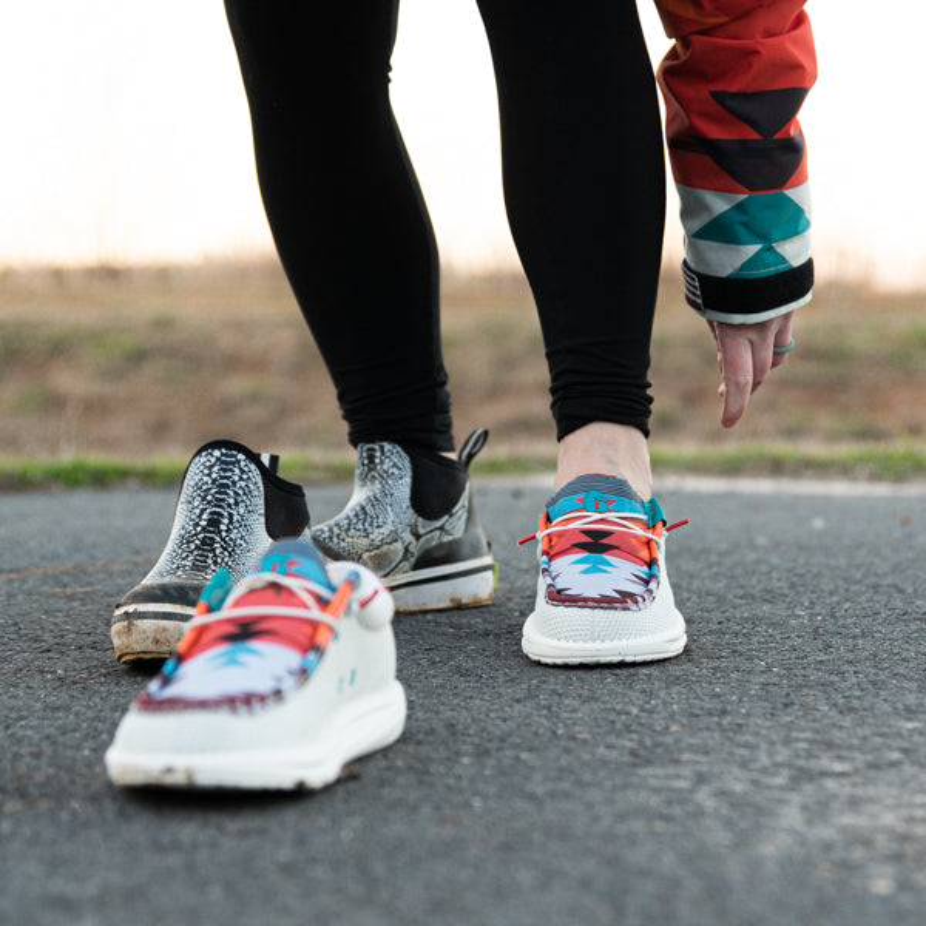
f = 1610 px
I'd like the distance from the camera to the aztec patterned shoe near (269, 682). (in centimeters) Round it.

about 90cm

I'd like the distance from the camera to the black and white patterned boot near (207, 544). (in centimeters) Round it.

about 118cm

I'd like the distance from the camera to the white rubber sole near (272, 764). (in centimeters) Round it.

about 87cm

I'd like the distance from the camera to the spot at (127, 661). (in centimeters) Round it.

about 113cm

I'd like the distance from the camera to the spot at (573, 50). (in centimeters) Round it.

about 117cm

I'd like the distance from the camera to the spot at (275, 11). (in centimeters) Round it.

about 125cm

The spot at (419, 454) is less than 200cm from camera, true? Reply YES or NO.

YES

